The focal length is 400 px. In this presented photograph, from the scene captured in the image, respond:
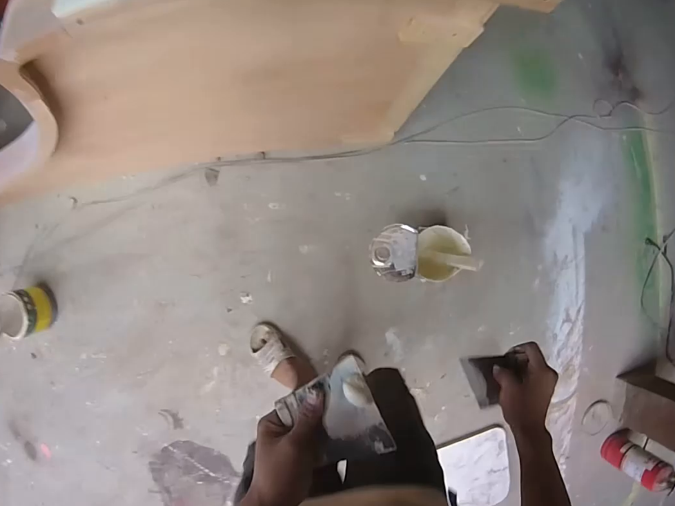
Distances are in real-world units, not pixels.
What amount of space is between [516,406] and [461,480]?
100.0cm

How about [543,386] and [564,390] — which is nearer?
[543,386]

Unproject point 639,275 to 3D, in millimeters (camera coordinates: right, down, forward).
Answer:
(1260, 66, 1301)

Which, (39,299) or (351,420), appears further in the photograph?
(39,299)

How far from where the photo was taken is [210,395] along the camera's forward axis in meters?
1.173

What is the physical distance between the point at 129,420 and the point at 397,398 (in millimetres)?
1000

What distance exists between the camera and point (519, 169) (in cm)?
126.3

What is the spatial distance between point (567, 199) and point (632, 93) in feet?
2.323

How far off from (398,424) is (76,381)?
1.155m

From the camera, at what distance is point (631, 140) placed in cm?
129.5

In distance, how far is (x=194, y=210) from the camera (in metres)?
1.184

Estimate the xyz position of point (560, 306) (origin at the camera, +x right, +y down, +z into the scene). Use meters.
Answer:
(0.828, 0.186, 1.292)

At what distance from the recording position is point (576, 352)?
128.5cm

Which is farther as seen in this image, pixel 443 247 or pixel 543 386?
pixel 443 247

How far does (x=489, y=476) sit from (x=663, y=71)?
2065 mm

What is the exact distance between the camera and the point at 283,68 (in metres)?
0.727

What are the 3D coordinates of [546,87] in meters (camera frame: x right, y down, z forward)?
(0.785, -0.647, 1.267)

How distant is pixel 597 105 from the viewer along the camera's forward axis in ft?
4.258

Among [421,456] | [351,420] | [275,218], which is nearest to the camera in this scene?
[351,420]

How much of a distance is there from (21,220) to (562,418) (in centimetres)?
217.8

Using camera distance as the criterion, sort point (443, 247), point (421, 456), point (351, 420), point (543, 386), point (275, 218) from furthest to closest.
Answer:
point (275, 218) → point (443, 247) → point (421, 456) → point (543, 386) → point (351, 420)

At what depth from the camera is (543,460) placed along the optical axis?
1.395ft

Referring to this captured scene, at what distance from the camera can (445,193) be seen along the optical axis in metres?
1.259
